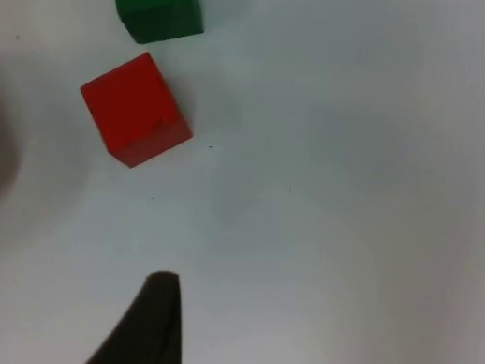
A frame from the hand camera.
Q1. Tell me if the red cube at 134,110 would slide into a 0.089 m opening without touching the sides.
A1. yes

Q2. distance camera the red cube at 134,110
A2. Around 349 mm.

